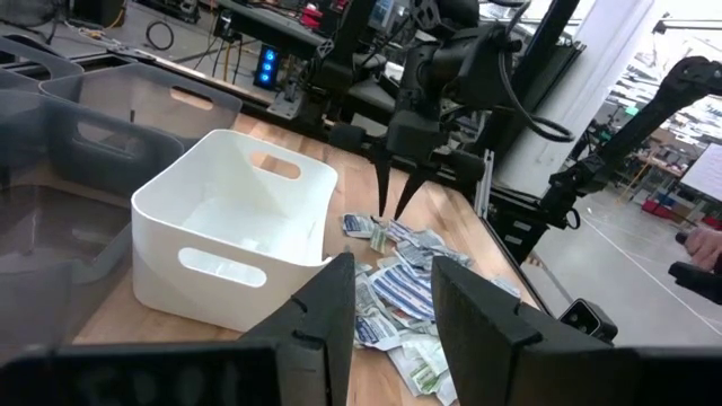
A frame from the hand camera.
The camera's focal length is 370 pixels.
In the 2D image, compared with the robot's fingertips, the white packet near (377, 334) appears lower.
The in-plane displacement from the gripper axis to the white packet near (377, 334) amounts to 1 millimetre to the right and 163 millimetres down.
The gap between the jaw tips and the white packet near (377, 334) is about 236 millimetres.
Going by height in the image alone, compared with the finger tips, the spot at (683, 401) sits lower.
